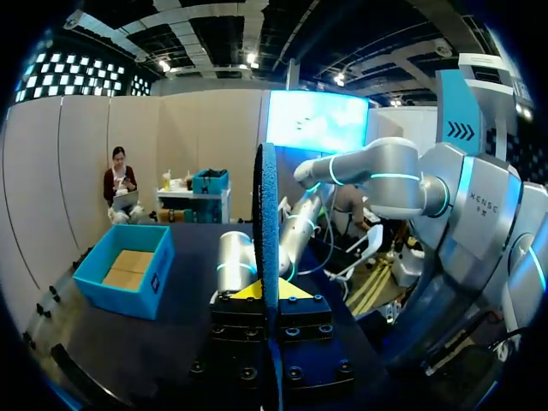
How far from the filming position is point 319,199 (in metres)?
0.663

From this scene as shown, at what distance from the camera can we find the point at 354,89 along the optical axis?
4871mm

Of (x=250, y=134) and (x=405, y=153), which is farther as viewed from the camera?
(x=250, y=134)

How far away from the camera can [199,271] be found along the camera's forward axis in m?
0.651

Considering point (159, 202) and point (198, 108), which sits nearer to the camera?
point (159, 202)

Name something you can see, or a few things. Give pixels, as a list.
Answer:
- insole (269, 241)

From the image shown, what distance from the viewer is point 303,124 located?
5.518ft

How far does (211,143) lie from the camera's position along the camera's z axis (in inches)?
83.80

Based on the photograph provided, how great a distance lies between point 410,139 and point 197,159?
317.3 centimetres

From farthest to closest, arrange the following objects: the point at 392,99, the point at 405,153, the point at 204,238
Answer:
the point at 392,99, the point at 204,238, the point at 405,153

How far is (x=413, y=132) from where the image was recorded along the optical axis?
1.976 metres

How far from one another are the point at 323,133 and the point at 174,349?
1.904m

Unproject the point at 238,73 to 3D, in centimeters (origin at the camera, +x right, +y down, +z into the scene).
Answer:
(-120.1, -482.1, 498.0)

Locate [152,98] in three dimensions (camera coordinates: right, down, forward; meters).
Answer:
(-1.626, -1.520, 1.707)

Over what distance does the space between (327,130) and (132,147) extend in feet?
7.768

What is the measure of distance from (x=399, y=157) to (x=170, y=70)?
7.187 metres

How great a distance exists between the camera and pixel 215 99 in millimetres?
1897

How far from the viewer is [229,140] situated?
83.84 inches
